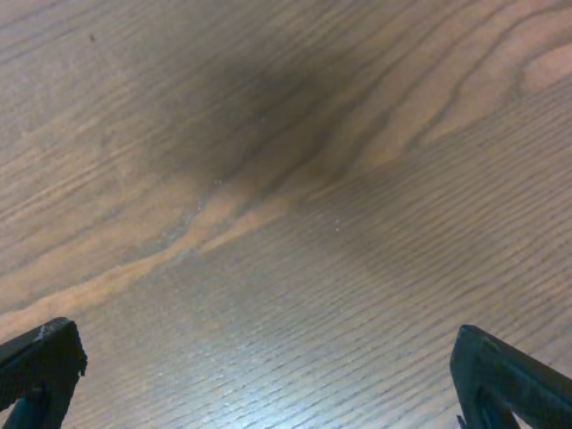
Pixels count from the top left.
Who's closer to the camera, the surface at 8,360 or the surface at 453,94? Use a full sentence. When the surface at 8,360 and the surface at 453,94 are compared by distance to the camera, the closer is the surface at 8,360.
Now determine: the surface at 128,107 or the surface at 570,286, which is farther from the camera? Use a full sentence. Comparing how far the surface at 128,107 and the surface at 570,286 are from the camera, the farther is the surface at 128,107.
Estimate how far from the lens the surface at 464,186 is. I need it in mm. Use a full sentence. Looking through the camera, the surface at 464,186 is about 235mm away.
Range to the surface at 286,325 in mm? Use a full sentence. The distance from the camera to the surface at 286,325 is 229mm.
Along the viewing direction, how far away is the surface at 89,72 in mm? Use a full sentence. The distance from the camera to the surface at 89,72 is 264mm.
